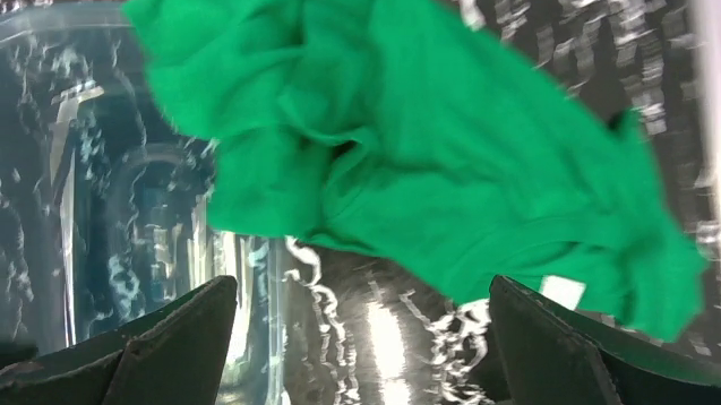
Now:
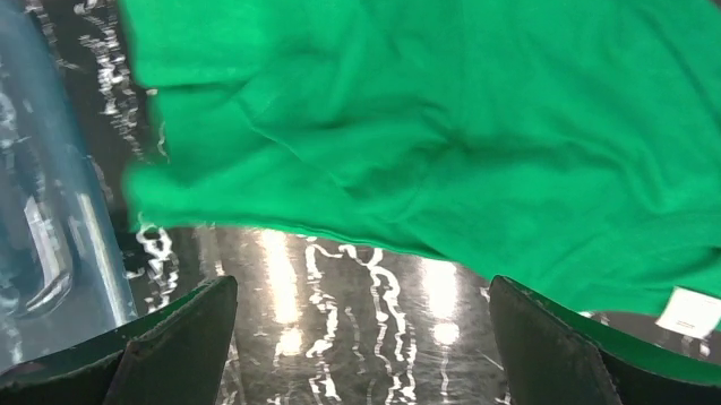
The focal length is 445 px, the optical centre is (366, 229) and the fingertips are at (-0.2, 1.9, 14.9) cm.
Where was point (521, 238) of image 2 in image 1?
[435, 235]
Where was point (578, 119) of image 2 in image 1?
[469, 148]
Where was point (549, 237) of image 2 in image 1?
[455, 235]
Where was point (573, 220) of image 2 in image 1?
[471, 222]
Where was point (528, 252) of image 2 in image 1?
[440, 247]
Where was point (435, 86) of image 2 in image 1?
[370, 122]
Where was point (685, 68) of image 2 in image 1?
[538, 117]
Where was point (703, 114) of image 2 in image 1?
[551, 147]
